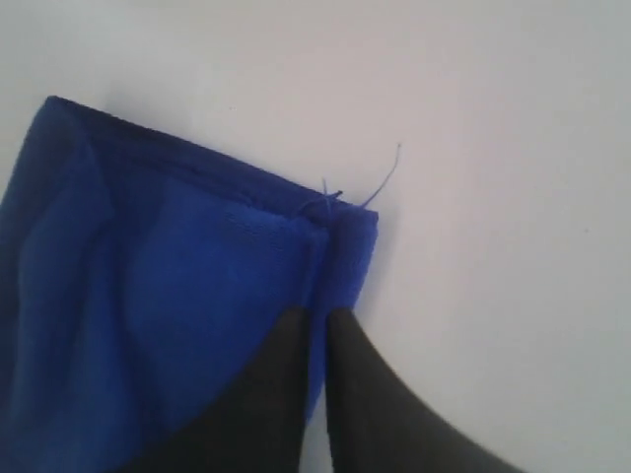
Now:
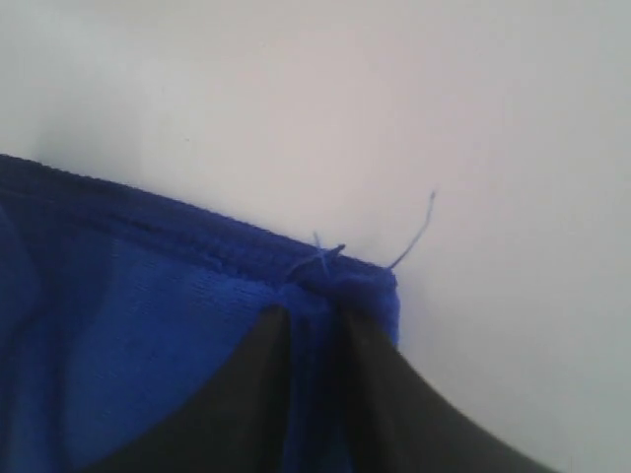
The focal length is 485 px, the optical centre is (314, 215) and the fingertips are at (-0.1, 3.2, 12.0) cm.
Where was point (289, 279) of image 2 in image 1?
[300, 213]
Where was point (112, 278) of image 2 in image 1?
[167, 203]
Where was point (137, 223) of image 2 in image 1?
[187, 166]
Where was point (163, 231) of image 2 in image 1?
[207, 174]
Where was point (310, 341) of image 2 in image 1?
[312, 258]
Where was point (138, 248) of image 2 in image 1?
[188, 182]
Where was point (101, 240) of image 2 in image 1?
[159, 179]
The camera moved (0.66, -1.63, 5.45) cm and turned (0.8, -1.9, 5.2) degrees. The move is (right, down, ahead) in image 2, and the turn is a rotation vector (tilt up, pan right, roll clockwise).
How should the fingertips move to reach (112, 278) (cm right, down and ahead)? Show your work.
Same point in image 1: (167, 203)
Lens distortion: small
With the camera's turn undone = (167, 203) rotated by (-0.8, 1.9, -5.2) degrees = (184, 222)
Disparity in x = 184 - 112 = 72 px
Pixels from centre = 184 - 314 = -130 px
Depth = (focal length · move right - pixels from centre · move ahead) / disparity = (485 · 0.66 - (-130) · 5.45) / 72 = (320.1 - (-708.5)) / 72 = 1028.6 / 72 = 14.3 cm
Right of the camera = (x - centre x) · depth / focal length = (112 - 314) · 14.3 / 485 = -6.0 cm
Down from the camera = (y - centre y) · depth / focal length = (278 - 215) · 14.3 / 485 = 1.9 cm
From the fingertips = (right, down, depth) - fingertips = (-6.0, 1.9, 14.3) - (-0.1, 3.2, 12.0) = (-5.9, -1.3, 2.3) cm
If I closed now, would that point be between the fingertips? no
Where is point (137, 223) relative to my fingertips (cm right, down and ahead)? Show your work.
Same point in image 1: (187, 166)
Lens distortion: small
With the camera's turn undone = (187, 166) rotated by (-0.8, 1.9, -5.2) degrees = (201, 184)
Disparity in x = 201 - 137 = 64 px
Pixels from centre = 201 - 314 = -113 px
Depth = (focal length · move right - pixels from centre · move ahead) / disparity = (485 · 0.66 - (-113) · 5.45) / 64 = (320.1 - (-615.85)) / 64 = 935.95 / 64 = 14.6 cm
Right of the camera = (x - centre x) · depth / focal length = (137 - 314) · 14.6 / 485 = -5.3 cm
Down from the camera = (y - centre y) · depth / focal length = (223 - 215) · 14.6 / 485 = 0.2 cm
From the fingertips = (right, down, depth) - fingertips = (-5.3, 0.2, 14.6) - (-0.1, 3.2, 12.0) = (-5.2, -3.0, 2.6) cm
If I closed now, would that point be between the fingertips? no
